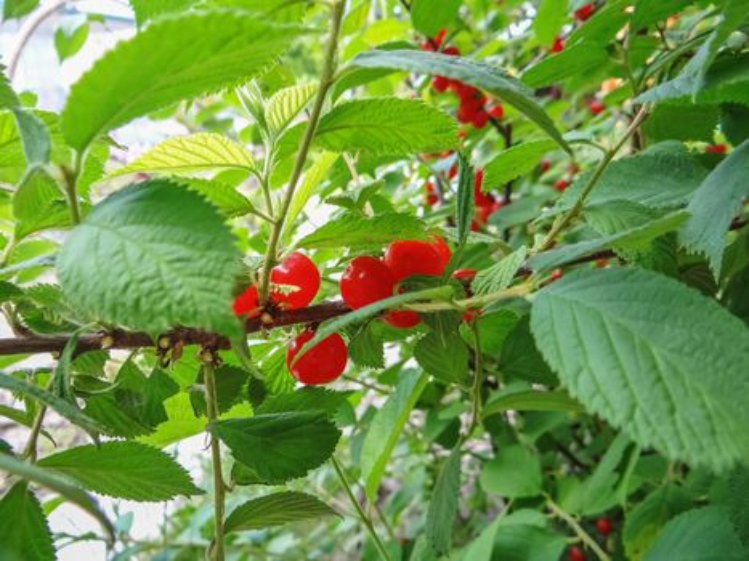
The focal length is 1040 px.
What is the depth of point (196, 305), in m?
0.154
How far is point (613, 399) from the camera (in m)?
0.162
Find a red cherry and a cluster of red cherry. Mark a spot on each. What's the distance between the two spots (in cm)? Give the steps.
Red cherry: at (414, 258), depth ≈ 21.7 cm
Cluster of red cherry: at (355, 297), depth ≈ 21.2 cm
Offset in the image plane ≈ 1.5 cm
Depth offset = 21.7 - 21.2 = 0.5 cm
Straight-line distance = √(offset in the image plane² + depth offset²) = √(1.5² + 0.5²) = 1.6 cm
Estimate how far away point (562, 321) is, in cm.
17.5
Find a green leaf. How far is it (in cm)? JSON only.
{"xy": [169, 69], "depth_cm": 16.1}
